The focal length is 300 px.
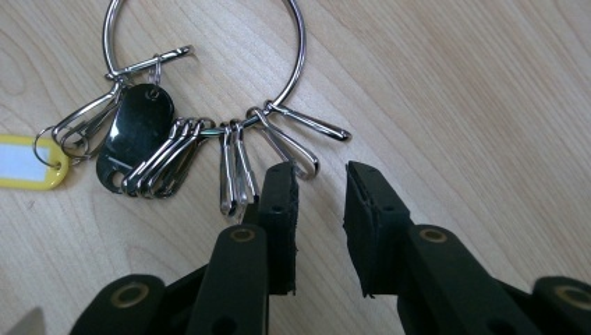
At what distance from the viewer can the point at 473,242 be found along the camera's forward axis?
0.133m

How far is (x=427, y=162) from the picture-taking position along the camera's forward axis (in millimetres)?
134

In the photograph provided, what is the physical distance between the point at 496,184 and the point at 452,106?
4.0 cm

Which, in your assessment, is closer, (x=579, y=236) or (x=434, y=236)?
(x=434, y=236)

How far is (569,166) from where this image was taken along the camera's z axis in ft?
0.447

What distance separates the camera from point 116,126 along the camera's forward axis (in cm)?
12.0

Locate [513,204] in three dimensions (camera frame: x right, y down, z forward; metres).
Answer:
(0.098, 0.017, 0.134)

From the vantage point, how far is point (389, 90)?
135mm

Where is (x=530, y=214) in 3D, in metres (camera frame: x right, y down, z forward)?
(0.105, 0.021, 0.134)

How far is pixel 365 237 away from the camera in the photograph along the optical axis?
0.259 ft

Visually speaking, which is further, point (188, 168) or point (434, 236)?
point (188, 168)

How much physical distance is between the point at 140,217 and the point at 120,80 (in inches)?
2.29

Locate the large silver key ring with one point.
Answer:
(209, 77)

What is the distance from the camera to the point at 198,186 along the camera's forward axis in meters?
0.127

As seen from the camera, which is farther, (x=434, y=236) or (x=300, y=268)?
(x=300, y=268)

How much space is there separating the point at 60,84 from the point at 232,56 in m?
0.073

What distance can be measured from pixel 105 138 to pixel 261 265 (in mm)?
98

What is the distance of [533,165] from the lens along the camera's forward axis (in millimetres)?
136
